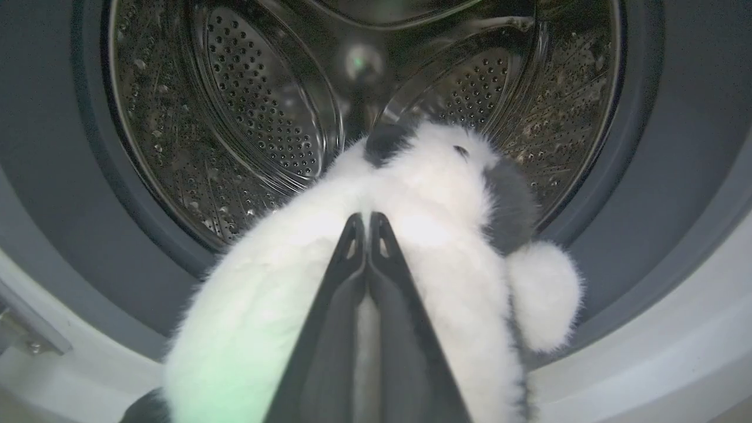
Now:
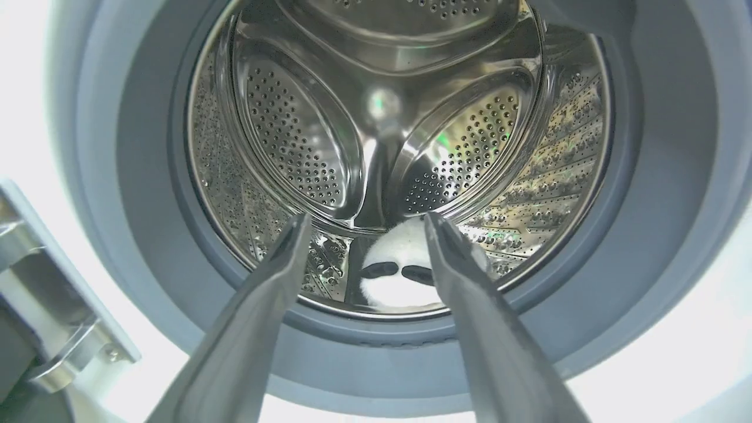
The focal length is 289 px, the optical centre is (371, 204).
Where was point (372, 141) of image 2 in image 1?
[350, 105]
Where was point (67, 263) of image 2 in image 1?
out of view
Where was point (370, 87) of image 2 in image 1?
[348, 42]
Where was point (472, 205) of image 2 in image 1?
hidden
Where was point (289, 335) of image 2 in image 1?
hidden
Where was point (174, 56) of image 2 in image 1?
out of view
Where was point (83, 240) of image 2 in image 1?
out of view
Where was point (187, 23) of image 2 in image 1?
out of view
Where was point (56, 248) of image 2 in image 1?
out of view
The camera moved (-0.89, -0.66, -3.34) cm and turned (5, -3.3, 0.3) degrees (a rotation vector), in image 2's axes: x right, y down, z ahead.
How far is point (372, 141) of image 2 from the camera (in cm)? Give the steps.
In image 1: (350, 105)
Lens distortion: small
With the camera's turn undone = (350, 105) rotated by (-5, 3.3, -0.3) degrees = (367, 133)
Shift in y = 133 - 141 = -8 px, too small to triangulate
Depth by eye ≈ 51.1 cm
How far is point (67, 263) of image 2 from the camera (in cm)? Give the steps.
In image 1: out of view, so can't triangulate
Depth by eye ≈ 16.4 cm
